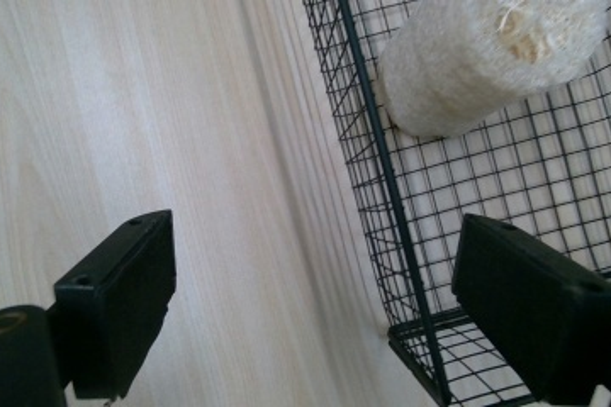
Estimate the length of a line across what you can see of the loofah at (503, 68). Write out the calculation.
Physical span: about 8.3 cm
Opposite edges: (379, 68), (581, 68)
Span in the image = 581 - 379 = 202 px
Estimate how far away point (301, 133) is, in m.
0.205
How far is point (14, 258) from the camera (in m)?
0.202
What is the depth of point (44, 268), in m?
0.202
